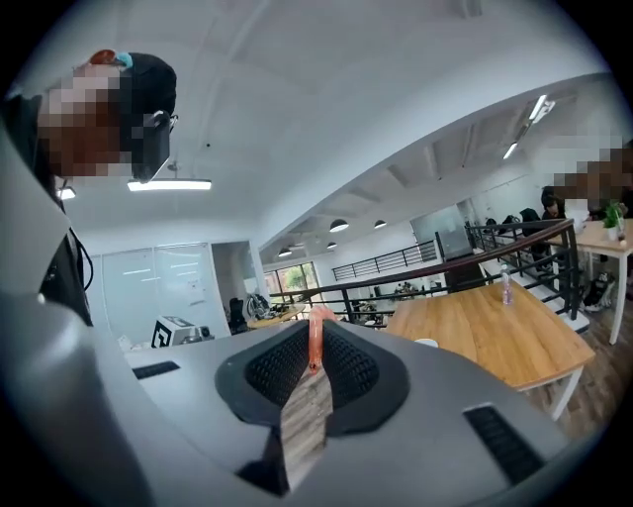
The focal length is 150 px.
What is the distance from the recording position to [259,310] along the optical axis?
1.941 metres

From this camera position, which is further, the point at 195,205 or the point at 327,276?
the point at 327,276

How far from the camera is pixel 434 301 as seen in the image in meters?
0.942

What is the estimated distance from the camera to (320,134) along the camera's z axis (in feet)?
5.583

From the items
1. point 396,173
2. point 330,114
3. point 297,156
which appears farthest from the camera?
point 396,173

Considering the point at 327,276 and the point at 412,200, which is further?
the point at 327,276

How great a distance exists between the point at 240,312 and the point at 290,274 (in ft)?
12.598

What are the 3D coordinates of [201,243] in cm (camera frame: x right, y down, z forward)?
(-216.0, -18.2, 241.5)

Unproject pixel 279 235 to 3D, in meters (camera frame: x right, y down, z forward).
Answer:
(-0.676, -0.324, 2.702)

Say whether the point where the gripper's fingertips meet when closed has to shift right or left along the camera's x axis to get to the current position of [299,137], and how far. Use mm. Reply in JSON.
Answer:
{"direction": "left", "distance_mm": 253}

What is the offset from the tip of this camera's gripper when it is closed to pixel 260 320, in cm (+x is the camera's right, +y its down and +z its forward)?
(-74.8, 86.6, 176.3)

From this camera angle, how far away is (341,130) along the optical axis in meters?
1.493

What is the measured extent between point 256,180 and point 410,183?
5487 mm

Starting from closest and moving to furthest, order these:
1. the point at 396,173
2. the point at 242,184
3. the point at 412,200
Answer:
the point at 242,184, the point at 396,173, the point at 412,200

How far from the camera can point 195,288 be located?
7.134 feet

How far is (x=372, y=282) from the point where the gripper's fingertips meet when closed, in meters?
1.529

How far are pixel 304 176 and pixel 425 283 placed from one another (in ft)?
21.510

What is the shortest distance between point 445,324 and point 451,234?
22.920 feet

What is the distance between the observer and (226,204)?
286.3cm

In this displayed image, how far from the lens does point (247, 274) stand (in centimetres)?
328.1

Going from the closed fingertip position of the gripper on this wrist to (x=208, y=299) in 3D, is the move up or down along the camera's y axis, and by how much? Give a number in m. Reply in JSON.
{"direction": "down", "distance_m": 0.778}

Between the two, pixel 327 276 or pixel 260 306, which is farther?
pixel 327 276

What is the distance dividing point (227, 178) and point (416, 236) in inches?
293.09

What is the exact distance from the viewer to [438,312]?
78.2cm

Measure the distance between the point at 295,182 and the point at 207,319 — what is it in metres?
2.730

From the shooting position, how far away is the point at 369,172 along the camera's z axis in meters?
1.421

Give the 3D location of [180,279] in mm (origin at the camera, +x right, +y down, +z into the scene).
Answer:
(-2345, 467, 2049)
